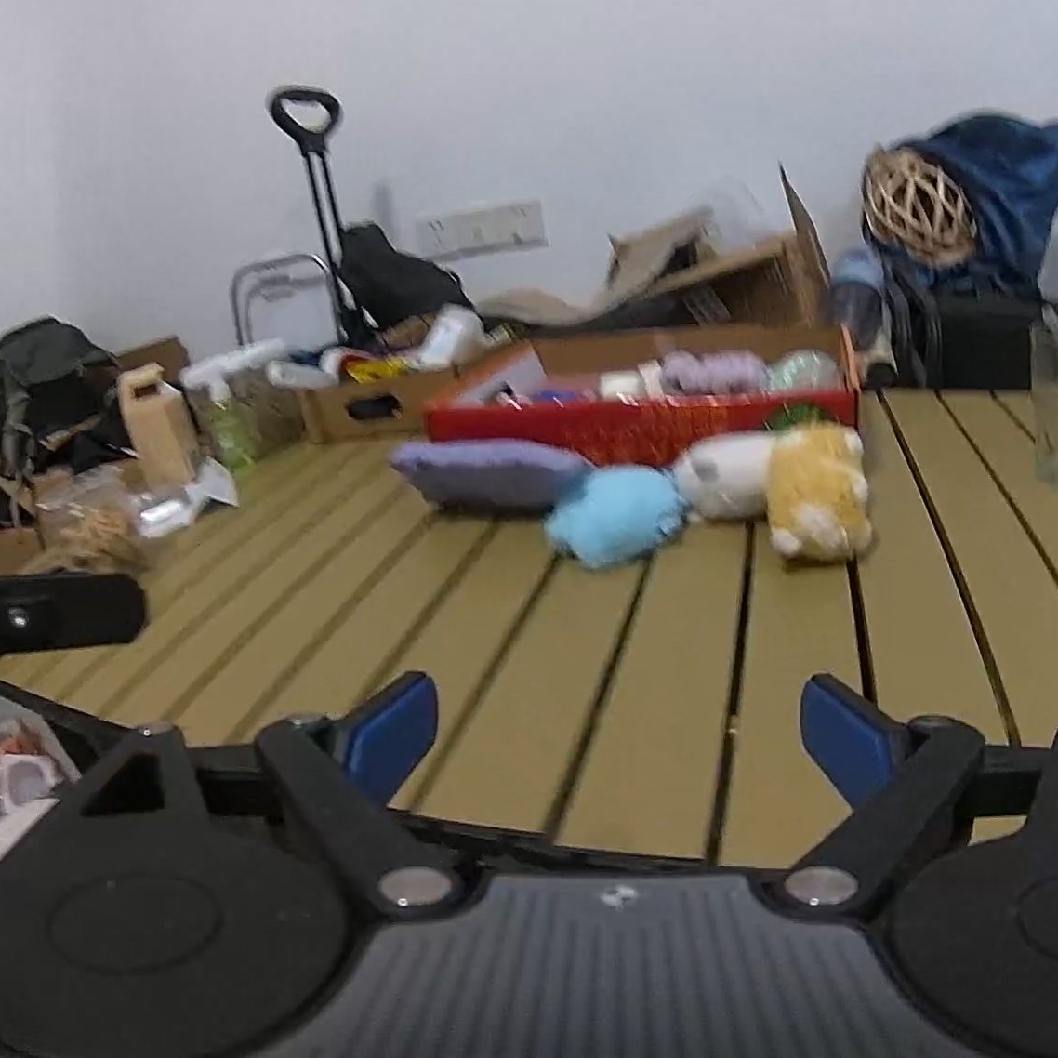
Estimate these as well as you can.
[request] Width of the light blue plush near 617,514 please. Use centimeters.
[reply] 8.5
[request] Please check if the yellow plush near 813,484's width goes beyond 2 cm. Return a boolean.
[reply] true
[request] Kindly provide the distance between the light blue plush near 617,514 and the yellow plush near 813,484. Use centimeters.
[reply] 11.8
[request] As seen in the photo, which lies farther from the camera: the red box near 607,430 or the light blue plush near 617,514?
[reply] red box
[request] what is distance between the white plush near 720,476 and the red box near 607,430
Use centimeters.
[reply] 10.7
